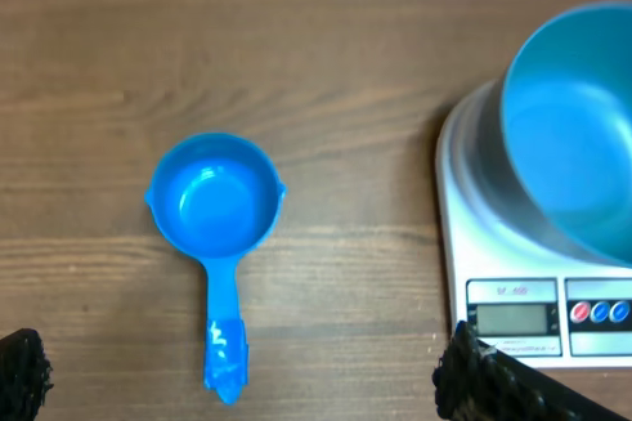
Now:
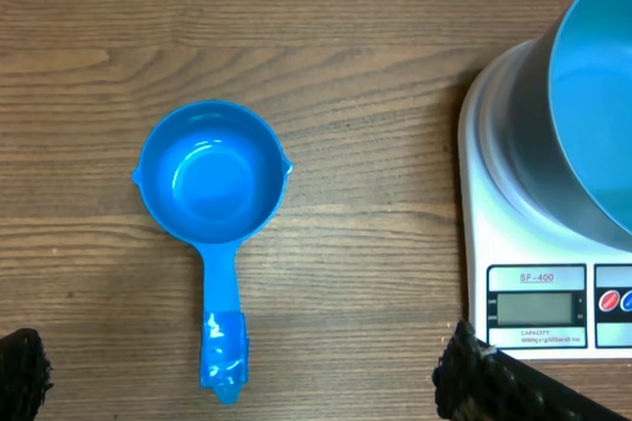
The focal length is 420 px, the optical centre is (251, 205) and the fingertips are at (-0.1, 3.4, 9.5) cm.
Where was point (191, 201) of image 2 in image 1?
[196, 221]
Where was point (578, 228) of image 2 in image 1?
[546, 244]
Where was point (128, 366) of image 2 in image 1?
[137, 375]
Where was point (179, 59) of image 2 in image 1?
[186, 99]
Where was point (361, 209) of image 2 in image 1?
[350, 230]
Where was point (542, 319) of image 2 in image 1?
[519, 330]
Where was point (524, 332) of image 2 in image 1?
[503, 342]
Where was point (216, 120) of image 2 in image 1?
[219, 149]
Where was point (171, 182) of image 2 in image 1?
[178, 204]
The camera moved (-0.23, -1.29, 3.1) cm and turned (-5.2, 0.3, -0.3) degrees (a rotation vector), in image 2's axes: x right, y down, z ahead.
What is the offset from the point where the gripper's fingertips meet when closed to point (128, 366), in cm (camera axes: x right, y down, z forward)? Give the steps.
Match in image 1: (137, 375)
Lens distortion: small
Corrected for the turn = (137, 375) rotated by (5.2, -0.3, 0.3) degrees = (138, 332)
Parallax in y = 332 - 366 = -34 px
Pixels from centre = 332 - 205 = 127 px
Depth = (focal length * move down - pixels from centre * move ahead) / parallax = (420 * (-1.29) - 127 * 3.1) / (-34) = (-541.8 - 393.7) / (-34) = -935.5 / (-34) = 27.5 cm
Right of the camera = (x - centre x) * depth / focal length = (128 - 251) * 27.5 / 420 = -8.1 cm
Down from the camera = (y - centre y) * depth / focal length = (366 - 205) * 27.5 / 420 = 10.5 cm
Offset = (right, down, depth) - fingertips = (-8.1, 10.5, 27.5) - (-0.1, 3.4, 9.5) = (-8.0, 7.1, 18.0) cm
Between the fingers? no
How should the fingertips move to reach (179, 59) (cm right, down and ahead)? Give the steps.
Match in image 1: (186, 99)
Lens distortion: small
Corrected for the turn = (186, 99) rotated by (5.2, -0.3, 0.3) degrees = (183, 57)
Parallax in x = 183 - 179 = 4 px, too small to triangulate
Depth by eye ≈ 30.4 cm
Right of the camera = (x - centre x) * depth / focal length = (179 - 251) * 30.4 / 420 = -5.2 cm
Down from the camera = (y - centre y) * depth / focal length = (59 - 205) * 30.4 / 420 = -10.6 cm
Offset = (right, down, depth) - fingertips = (-5.2, -10.6, 30.4) - (-0.1, 3.4, 9.5) = (-5.1, -14.0, 20.9) cm
Between the fingers? no
